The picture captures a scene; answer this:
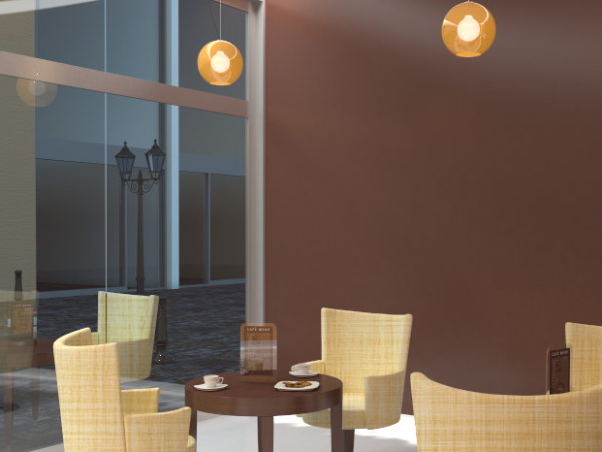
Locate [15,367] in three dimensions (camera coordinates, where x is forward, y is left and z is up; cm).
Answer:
(560, 181, -90)

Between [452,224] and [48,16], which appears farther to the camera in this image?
[452,224]

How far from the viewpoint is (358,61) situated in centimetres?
693

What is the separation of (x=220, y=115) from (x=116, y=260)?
1603 mm

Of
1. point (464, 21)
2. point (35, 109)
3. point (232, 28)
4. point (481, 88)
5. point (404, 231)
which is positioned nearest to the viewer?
point (464, 21)

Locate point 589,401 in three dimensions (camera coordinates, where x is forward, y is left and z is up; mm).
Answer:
(2788, -961, -583)

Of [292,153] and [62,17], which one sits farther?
[292,153]

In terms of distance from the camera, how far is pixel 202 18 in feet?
23.0

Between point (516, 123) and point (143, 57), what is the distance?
9.10ft

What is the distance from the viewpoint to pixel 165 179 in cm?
667

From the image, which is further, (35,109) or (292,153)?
(292,153)

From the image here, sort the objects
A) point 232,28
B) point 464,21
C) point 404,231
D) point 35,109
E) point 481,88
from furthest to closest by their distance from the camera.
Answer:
point 232,28 > point 404,231 > point 481,88 > point 35,109 > point 464,21

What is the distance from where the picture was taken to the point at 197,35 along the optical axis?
6.96 meters

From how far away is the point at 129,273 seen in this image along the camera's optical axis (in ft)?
20.9

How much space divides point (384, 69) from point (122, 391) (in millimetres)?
3405

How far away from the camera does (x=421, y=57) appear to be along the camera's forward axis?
658 centimetres

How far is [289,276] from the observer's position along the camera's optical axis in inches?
289

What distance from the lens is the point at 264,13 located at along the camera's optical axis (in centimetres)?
750

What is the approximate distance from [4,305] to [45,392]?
667mm

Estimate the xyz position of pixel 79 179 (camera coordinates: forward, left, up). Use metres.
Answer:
(6.01, 1.51, 0.31)

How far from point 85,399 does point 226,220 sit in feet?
10.9

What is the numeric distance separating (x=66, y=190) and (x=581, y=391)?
13.4 ft

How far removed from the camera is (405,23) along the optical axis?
667 cm
